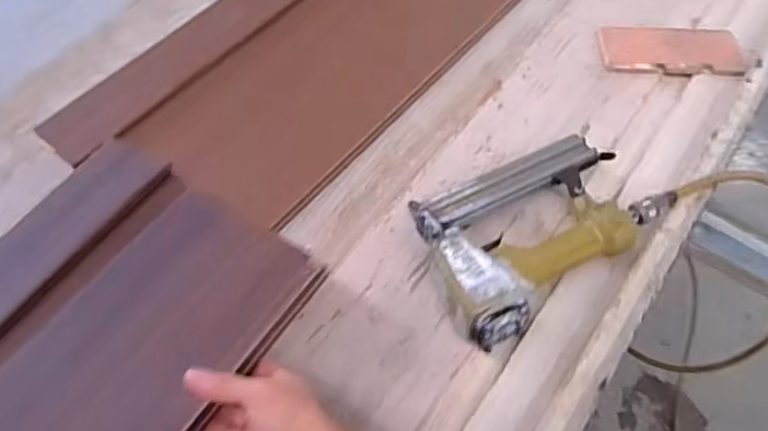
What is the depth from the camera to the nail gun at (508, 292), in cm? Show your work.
Edge pixels: (461, 299), (671, 191)
Actual size across the line of sight: about 23.5 cm
Apparent size = sqrt((671 - 461)^2 + (299 - 191)^2) = 236 px
Focal length: about 670 px
Depth = focal length * actual size / apparent size = 670 * 23.5 / 236 = 66.7 cm
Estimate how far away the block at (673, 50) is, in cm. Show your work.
Edge pixels: (599, 49), (745, 53)
Actual size across the line of sight: about 18.4 cm
Apparent size = sqrt((745 - 599)^2 + (53 - 49)^2) = 146 px
Depth = focal length * actual size / apparent size = 670 * 18.4 / 146 = 84.4 cm
